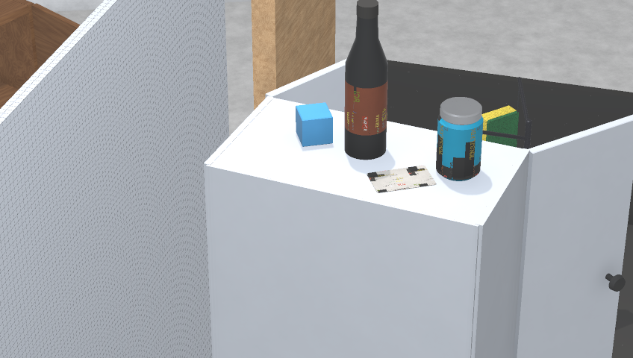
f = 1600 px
Any idea how far the spot at pixel [238, 179] is from the card at [401, 179]? (Unit: m) A rough figure will do. 0.2 m or so.
camera to the spot at pixel [428, 121] longer than camera to the jar at [459, 139]? yes
Depth estimate for the spot at pixel [238, 179], please. (Unit: m) A rough figure will do. Close to 2.2 m.
Between the bottle at [366, 88] and the spot at pixel [579, 357], what's closest to the camera? The bottle at [366, 88], it seems.
What is the depth value of the block at [314, 124]? (Unit: m) A rough figure will do. Depth: 2.3 m.
Under 3.9 m from the camera, the card at [401, 179]? yes
camera to the spot at pixel [244, 160] distance pls
(Unit: m) A rough figure will do. It's 2.3 m away.
